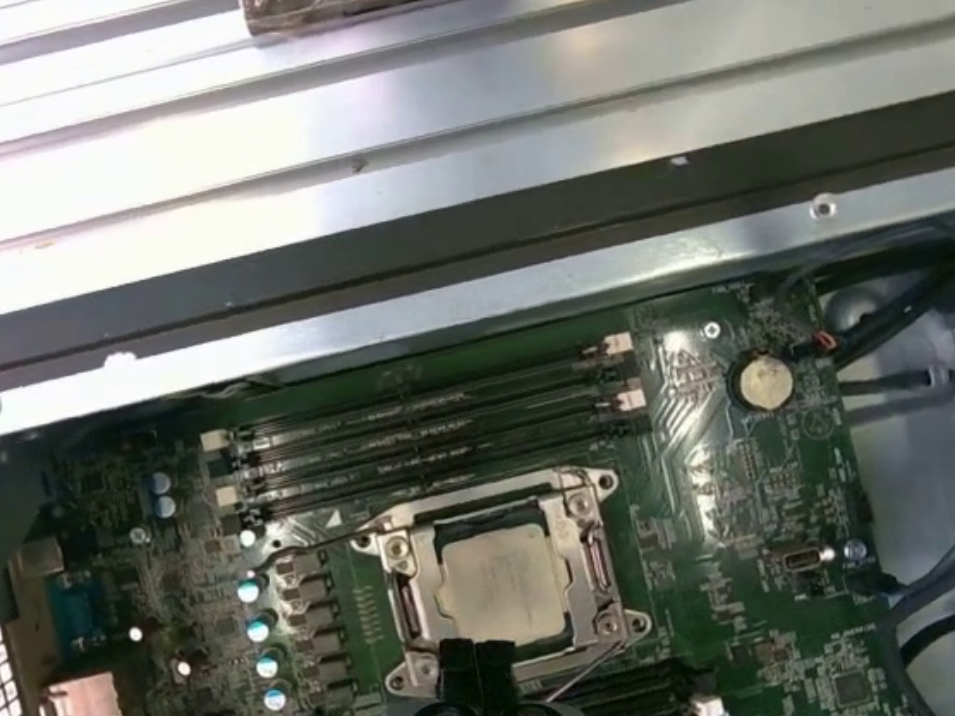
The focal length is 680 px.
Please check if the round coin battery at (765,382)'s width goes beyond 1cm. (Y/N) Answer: Y.
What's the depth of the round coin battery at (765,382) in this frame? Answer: 252mm.
